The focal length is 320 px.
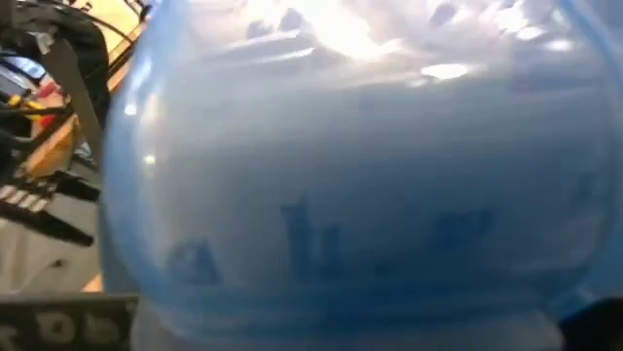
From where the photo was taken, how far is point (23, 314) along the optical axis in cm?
3.5

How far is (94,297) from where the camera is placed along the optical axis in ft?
0.114

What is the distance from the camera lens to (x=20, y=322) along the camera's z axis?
35mm

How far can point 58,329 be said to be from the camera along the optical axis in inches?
1.39
